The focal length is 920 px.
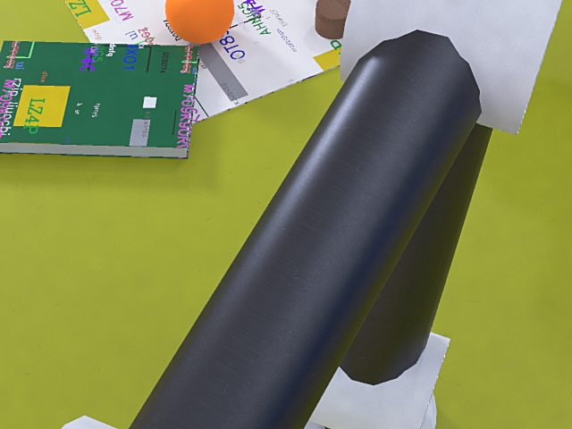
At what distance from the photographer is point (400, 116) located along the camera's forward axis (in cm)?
47.8

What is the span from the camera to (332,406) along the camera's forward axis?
698 mm

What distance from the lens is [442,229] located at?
0.593 metres

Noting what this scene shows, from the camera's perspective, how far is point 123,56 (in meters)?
1.046

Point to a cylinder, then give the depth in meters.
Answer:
(331, 18), 1.069 meters

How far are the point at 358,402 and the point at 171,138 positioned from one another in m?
0.402

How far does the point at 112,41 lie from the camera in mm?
1087

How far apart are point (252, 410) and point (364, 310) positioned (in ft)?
0.265

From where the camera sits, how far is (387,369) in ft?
2.220

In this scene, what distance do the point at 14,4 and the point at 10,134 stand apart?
9.16 inches

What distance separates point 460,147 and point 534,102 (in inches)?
22.55

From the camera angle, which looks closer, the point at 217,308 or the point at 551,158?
the point at 217,308

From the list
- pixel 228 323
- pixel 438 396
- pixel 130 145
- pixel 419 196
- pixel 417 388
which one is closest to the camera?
pixel 228 323

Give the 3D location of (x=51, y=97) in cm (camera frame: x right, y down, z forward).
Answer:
(-25.7, -12.8, 100.7)

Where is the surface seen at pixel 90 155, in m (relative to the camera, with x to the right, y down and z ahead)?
(-0.209, -0.063, 0.983)

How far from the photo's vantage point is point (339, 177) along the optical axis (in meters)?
0.468

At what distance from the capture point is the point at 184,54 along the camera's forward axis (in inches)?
41.28

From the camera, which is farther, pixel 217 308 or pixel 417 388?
pixel 417 388
